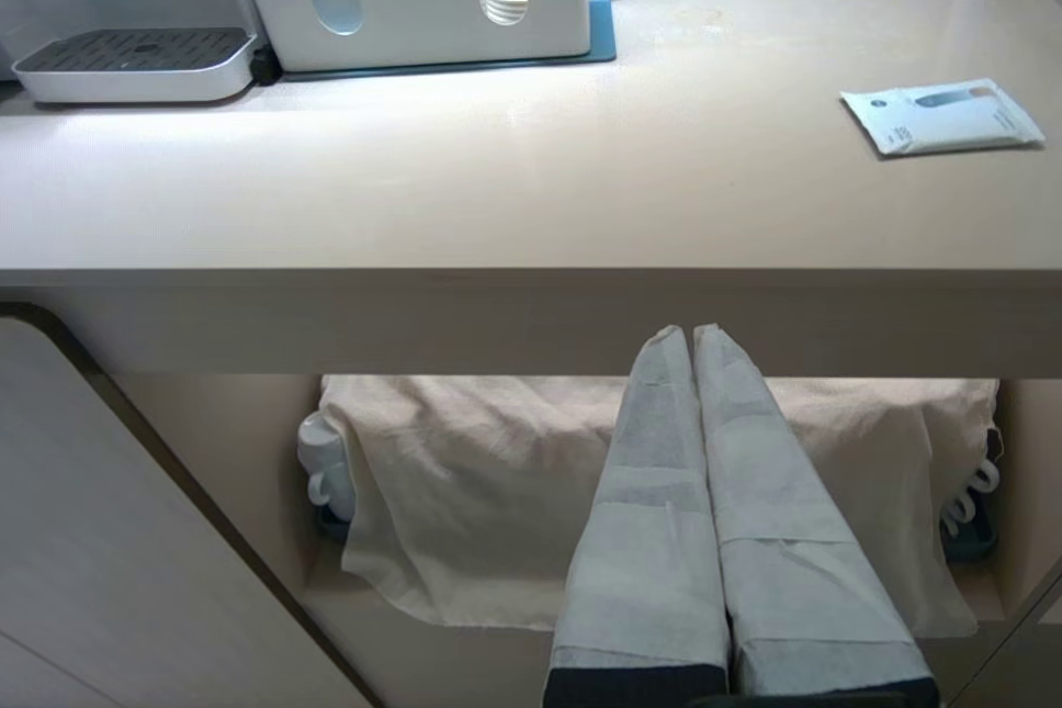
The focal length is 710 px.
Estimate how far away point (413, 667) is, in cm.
94.3
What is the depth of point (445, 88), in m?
0.598
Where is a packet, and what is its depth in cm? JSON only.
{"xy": [942, 118], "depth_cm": 52.7}
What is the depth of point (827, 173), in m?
0.488
